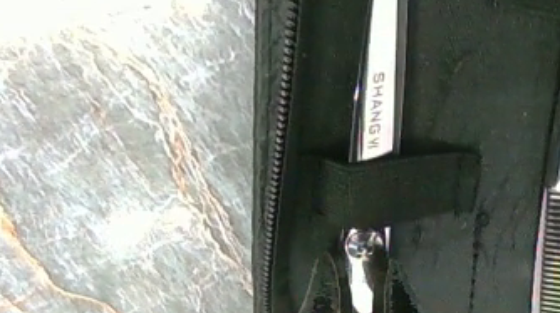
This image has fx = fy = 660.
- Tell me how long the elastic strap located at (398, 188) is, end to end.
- around 37 mm
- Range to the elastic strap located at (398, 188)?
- around 138 mm
